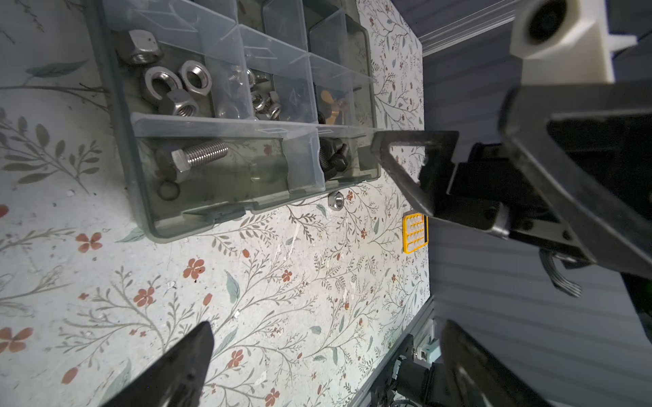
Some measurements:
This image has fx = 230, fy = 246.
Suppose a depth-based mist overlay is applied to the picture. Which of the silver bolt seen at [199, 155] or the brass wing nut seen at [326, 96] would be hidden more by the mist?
the brass wing nut
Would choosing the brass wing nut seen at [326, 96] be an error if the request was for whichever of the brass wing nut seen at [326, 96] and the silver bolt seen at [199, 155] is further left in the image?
yes
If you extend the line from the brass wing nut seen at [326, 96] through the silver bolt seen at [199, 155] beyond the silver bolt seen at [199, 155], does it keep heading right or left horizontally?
left
